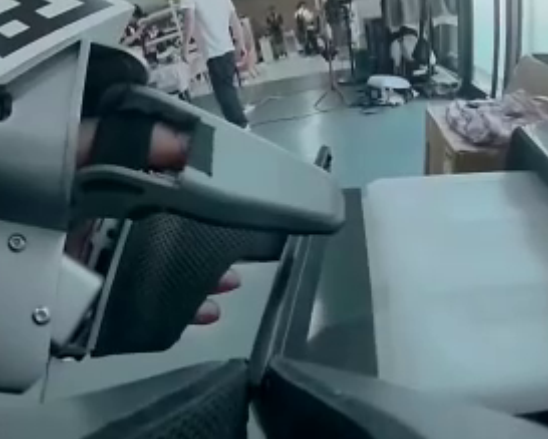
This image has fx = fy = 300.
Operator: Depth to the surface at x=286, y=103, please. [metres]
Robot: 3.40 meters
Operator: depth of the surface at x=29, y=47
[metres]
Robot: 0.08 meters
Operator: Looking at this photo, what's the depth of the surface at x=89, y=187? [metres]
Robot: 0.10 meters
Operator: Which is closer to the camera if you compare the surface at x=356, y=63 and the surface at x=288, y=211?
Robot: The surface at x=288, y=211
